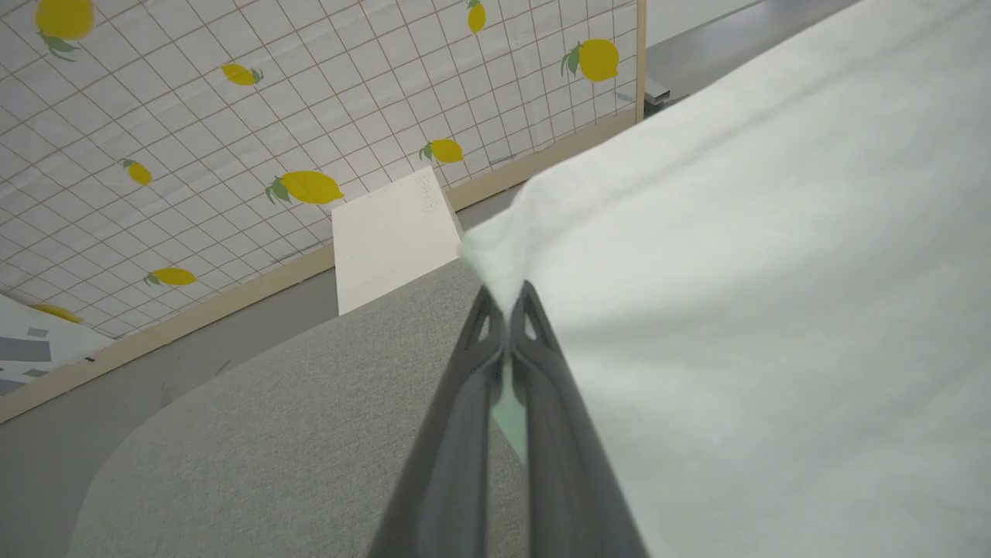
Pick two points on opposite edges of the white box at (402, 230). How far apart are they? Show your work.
Actual span ~ 22.9 cm
Endpoints: (335, 263), (450, 207)
Span in the image = sqrt((450 - 335)**2 + (263 - 207)**2) = 128 px
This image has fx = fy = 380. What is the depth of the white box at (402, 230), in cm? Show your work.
Depth = focal length * actual span / span in the image = 380 * 22.9 / 128 = 68.0 cm
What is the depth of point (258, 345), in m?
0.823
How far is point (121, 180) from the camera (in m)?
0.599
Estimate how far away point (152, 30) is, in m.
0.484
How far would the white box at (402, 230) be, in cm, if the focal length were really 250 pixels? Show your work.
Depth = focal length * actual span / span in the image = 250 * 22.9 / 128 = 44.7 cm
